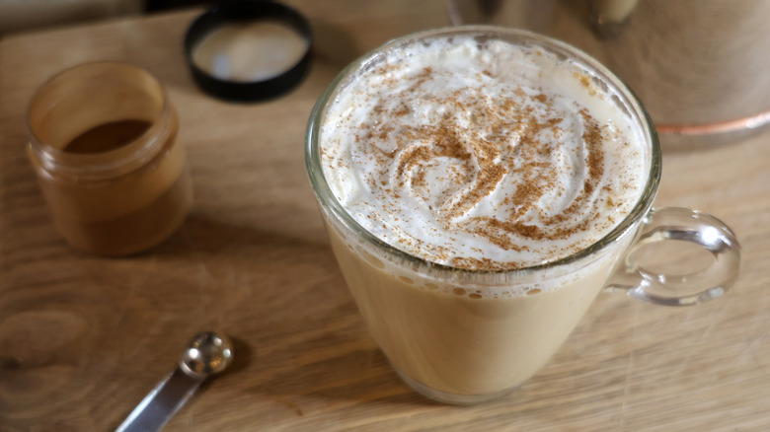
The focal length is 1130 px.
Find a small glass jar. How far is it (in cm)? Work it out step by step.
Position in the image: (109, 158)
Edge pixels: (79, 67), (140, 251)
Apparent span = √((140 − 79)² + (251 − 67)²) = 194 px
Actual span ≈ 6.3 cm
Distance from the camera = focal length × actual span ÷ apparent span = 1130 × 6.3 ÷ 194 = 36.7 cm
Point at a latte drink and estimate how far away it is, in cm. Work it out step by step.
Position in the image: (477, 198)
Edge pixels: (453, 399), (498, 30)
Apparent span = √((498 − 453)² + (399 − 30)²) = 372 px
Actual span ≈ 10.0 cm
Distance from the camera = focal length × actual span ÷ apparent span = 1130 × 10.0 ÷ 372 = 30.4 cm
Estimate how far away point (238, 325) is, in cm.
35.3
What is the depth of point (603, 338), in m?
0.35
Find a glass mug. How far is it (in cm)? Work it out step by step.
Position in the image: (506, 324)
Edge pixels: (349, 289), (731, 233)
Apparent span = √((731 − 349)² + (289 − 233)²) = 386 px
Actual span ≈ 10.4 cm
Distance from the camera = focal length × actual span ÷ apparent span = 1130 × 10.4 ÷ 386 = 30.4 cm
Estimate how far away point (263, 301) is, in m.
0.36
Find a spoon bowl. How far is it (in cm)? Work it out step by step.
Position in the image: (206, 355)
Edge pixels: (182, 370), (230, 341)
Apparent span = √((230 − 182)² + (370 − 341)²) = 56 px
Actual span ≈ 1.7 cm
Distance from the camera = focal length × actual span ÷ apparent span = 1130 × 1.7 ÷ 56 = 34.3 cm
